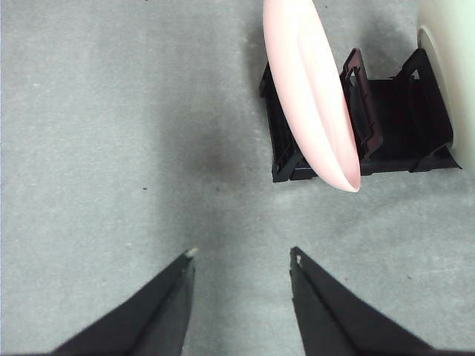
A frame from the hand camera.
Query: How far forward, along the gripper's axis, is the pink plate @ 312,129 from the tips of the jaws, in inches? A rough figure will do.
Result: 5 in.
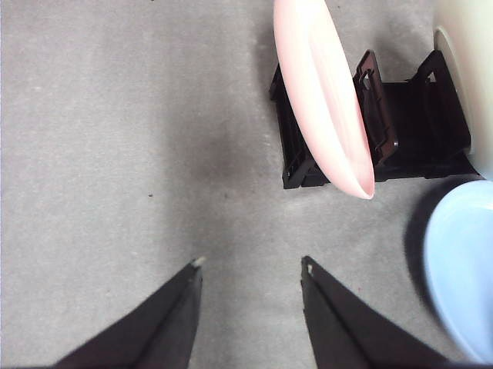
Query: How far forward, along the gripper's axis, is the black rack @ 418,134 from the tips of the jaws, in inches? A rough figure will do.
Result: 11 in.
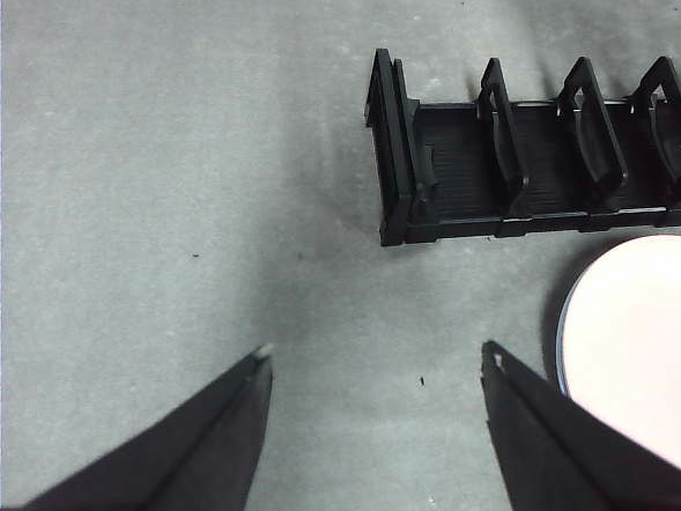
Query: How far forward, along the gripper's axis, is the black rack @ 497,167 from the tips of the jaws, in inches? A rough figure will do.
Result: 11 in.
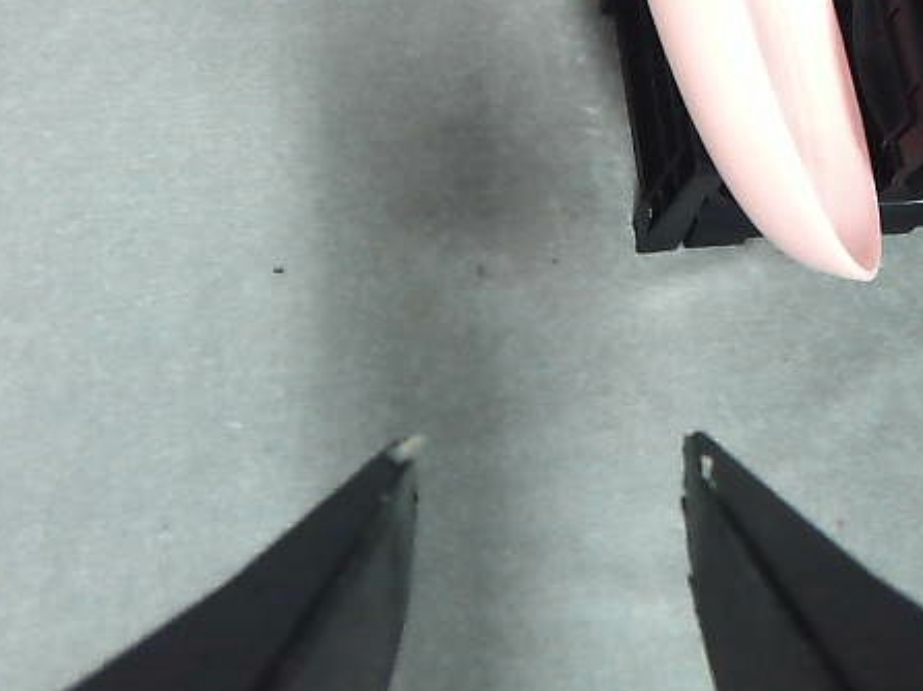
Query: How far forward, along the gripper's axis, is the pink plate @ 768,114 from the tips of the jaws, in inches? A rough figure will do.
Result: 5 in.
